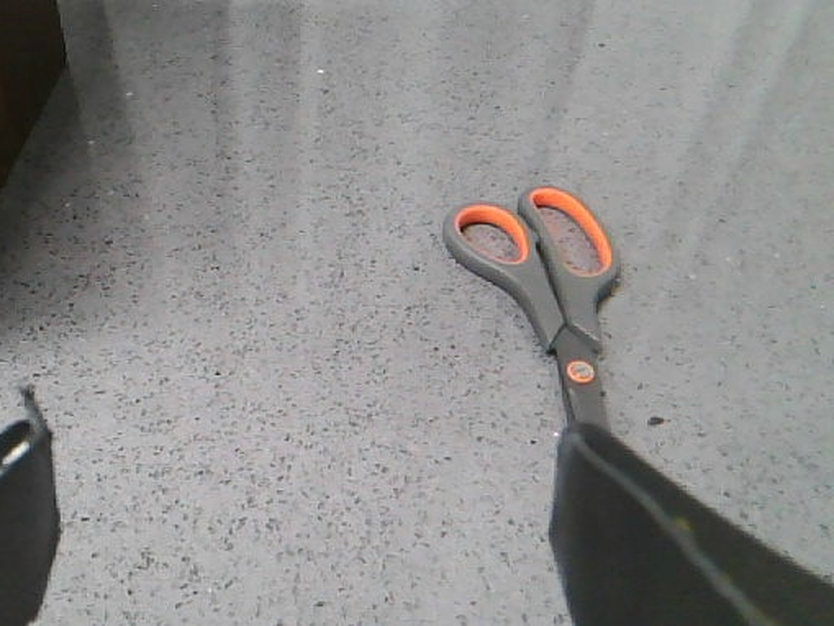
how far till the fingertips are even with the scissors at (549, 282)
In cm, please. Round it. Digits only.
24
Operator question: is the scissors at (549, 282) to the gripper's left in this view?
Nope.
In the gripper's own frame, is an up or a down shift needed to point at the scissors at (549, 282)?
down
